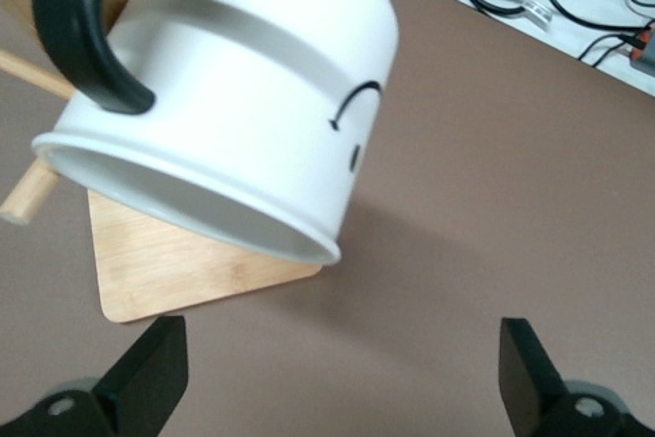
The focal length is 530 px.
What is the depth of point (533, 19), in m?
0.519
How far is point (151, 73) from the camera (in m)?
0.134
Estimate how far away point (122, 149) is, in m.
0.127
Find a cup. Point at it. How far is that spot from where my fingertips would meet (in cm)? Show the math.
Where the fingertips would meet: pixel (343, 347), depth ≈ 16.4 cm
Cup: pixel (224, 106), depth ≈ 13.3 cm
Ahead = object depth - fingertip depth = 13.3 - 16.4 = -3.1 cm
Right of the fingertips ≈ -2.8 cm
Down from the fingertips ≈ -7.2 cm
Straight-line distance = √(ahead² + right² + down²) = √((-3.1)² + (-2.8)² + (-7.2)²) = 8.3 cm
